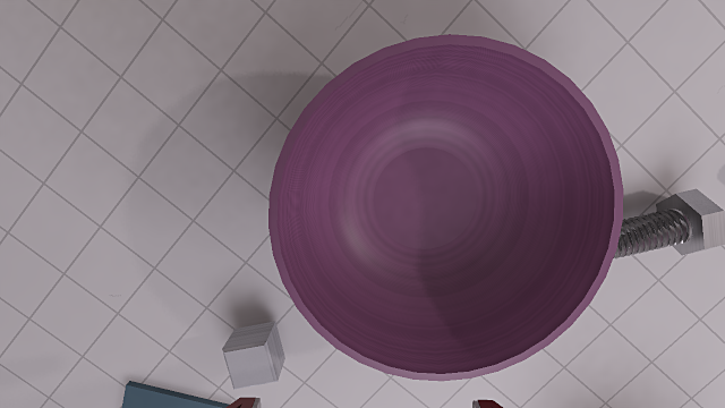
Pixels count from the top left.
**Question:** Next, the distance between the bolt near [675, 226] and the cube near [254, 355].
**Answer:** 0.189 m

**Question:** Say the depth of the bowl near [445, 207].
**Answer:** 0.177 m

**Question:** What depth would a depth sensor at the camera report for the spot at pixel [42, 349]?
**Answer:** 0.195 m

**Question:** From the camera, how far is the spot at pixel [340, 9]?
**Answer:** 0.165 m

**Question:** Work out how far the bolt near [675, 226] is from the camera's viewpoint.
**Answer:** 0.164 m

